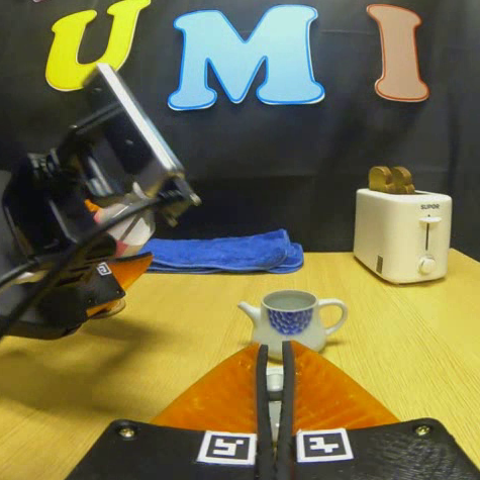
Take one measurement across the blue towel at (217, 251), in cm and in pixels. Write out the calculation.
Physical span ≈ 30.9 cm
Edges: (152, 252), (302, 250)
Span in pixels = √((302 − 152)² + (252 − 250)²) = 150 px
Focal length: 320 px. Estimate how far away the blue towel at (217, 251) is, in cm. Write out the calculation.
Distance = focal length × physical span / span in pixels = 320 × 30.9 / 150 = 65.9 cm
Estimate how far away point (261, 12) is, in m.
0.662
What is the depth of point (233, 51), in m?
0.670
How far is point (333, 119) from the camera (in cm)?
69.4
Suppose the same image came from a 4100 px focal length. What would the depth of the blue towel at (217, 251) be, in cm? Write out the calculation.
Distance = focal length × physical span / span in pixels = 4100 × 30.9 / 150 = 844.6 cm
